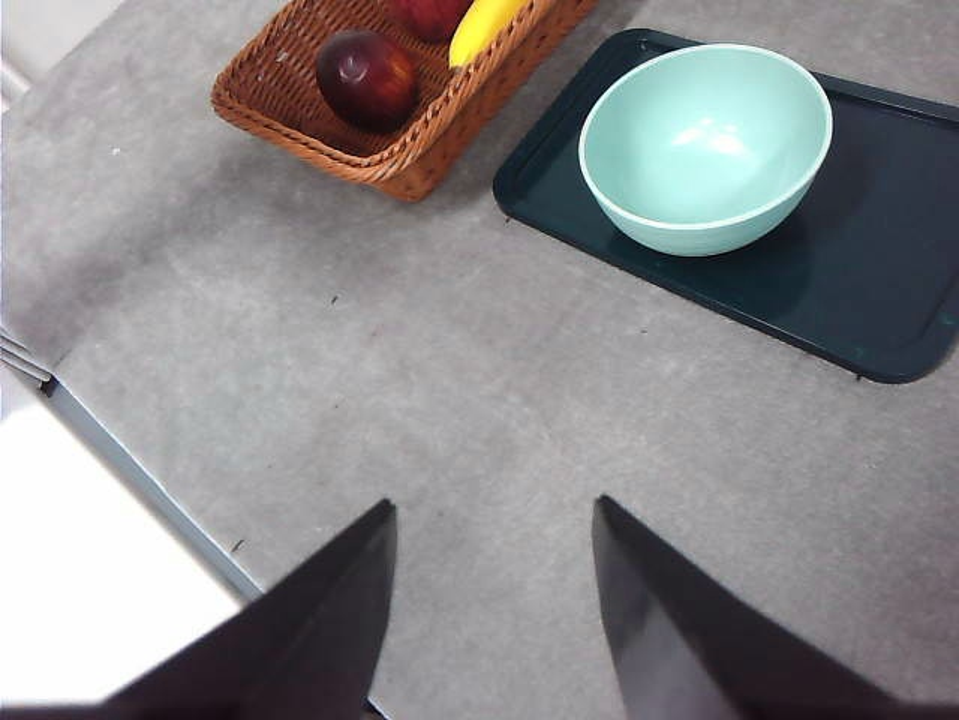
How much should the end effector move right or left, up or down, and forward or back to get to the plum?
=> 8.0 cm left / 8.2 cm up / 36.7 cm forward
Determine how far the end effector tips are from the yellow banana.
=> 39.4 cm
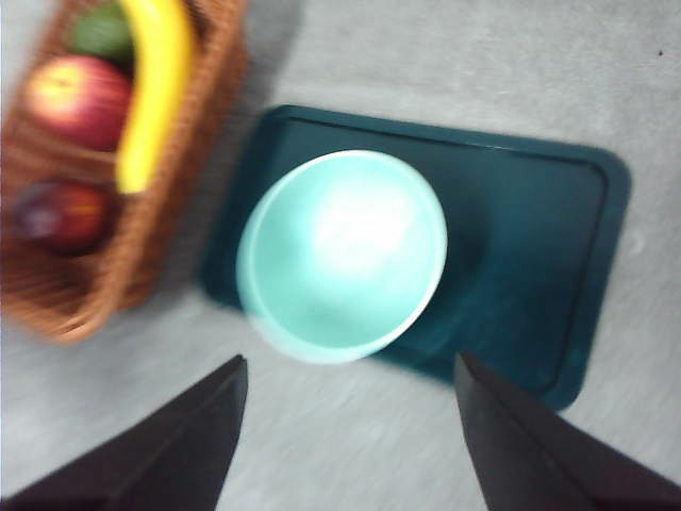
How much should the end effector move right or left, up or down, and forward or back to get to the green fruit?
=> 19.5 cm left / 9.8 cm up / 31.5 cm forward
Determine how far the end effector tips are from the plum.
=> 31.2 cm
